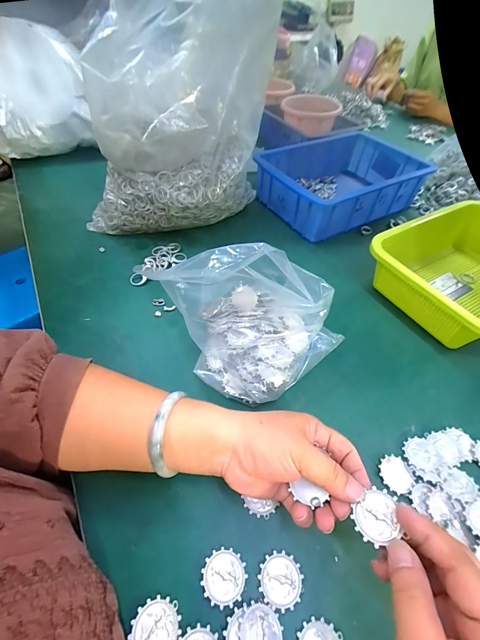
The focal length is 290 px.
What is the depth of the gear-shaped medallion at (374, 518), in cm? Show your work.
Endpoints: (368, 490), (384, 546)
True size: about 4.0 cm
Apparent size = sqrt((384 - 368)^2 + (546 - 490)^2) = 58 px
Distance from the camera = focal length * true size / apparent size = 290 * 4.0 / 58 = 20.0 cm
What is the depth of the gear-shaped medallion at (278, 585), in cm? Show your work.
Endpoints: (282, 551), (282, 612)
True size: about 4.7 cm
Apparent size = 612 - 551 = 61 px
Distance from the camera = focal length * true size / apparent size = 290 * 4.7 / 61 = 22.3 cm
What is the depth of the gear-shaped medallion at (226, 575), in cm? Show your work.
Endpoints: (222, 547), (222, 609)
True size: about 4.8 cm
Apparent size = 609 - 547 = 62 px
Distance from the camera = focal length * true size / apparent size = 290 * 4.8 / 62 = 22.5 cm
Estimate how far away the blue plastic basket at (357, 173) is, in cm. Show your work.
Endpoints: (261, 202), (431, 165)
True size: about 34.5 cm
Apparent size = sqrt((431 - 261)^2 + (202 - 165)^2) = 174 px
Distance from the camera = focal length * true size / apparent size = 290 * 34.5 / 174 = 57.5 cm
